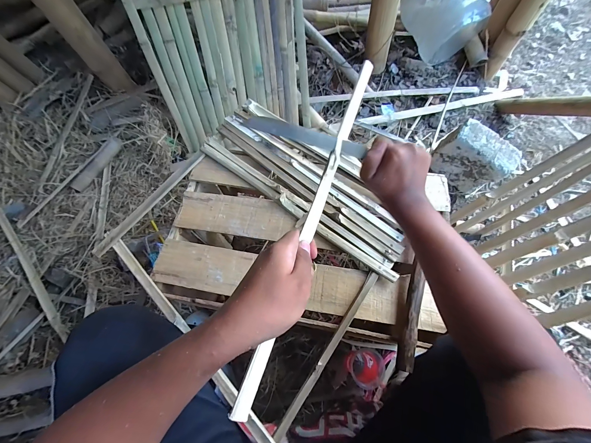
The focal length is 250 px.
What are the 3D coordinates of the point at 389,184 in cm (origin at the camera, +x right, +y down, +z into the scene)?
(13.3, -5.2, 35.7)

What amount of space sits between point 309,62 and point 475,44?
665mm

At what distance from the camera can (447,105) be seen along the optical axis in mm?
1009

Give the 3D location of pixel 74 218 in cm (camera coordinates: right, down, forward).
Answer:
(-77.6, -1.0, 88.1)

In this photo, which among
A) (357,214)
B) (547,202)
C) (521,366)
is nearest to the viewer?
(521,366)

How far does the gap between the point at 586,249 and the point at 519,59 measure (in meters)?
1.10

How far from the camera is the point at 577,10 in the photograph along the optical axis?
1.23 meters

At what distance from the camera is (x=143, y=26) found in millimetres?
723

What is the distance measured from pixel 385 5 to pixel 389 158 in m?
0.92

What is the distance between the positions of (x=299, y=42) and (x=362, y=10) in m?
0.45

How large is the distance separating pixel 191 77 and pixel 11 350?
0.99 meters

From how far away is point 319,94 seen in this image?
1067mm

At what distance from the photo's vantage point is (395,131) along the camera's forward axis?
39.34 inches

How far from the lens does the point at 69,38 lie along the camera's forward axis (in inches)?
33.52

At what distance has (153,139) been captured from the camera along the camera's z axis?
908mm

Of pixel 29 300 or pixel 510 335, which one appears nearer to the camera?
pixel 510 335

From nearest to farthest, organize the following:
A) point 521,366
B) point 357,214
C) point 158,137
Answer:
point 521,366 < point 357,214 < point 158,137

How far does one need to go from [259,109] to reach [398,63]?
78.5 cm

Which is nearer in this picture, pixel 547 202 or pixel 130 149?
pixel 547 202

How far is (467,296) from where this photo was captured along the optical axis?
0.31 metres

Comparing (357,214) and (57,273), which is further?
(57,273)

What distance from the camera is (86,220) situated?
2.917 feet

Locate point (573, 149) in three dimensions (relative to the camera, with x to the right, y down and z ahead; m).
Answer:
(0.664, -0.171, 0.601)
